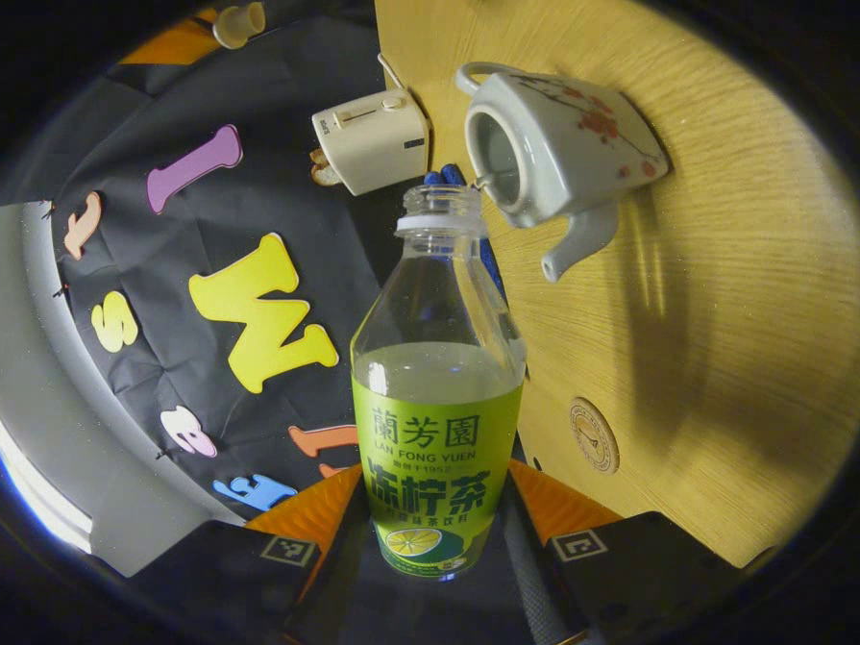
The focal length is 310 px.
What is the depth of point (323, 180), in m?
0.416
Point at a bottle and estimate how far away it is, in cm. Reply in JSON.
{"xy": [436, 346], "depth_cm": 8.6}
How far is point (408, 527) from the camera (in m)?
0.096
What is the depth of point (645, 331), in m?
0.157
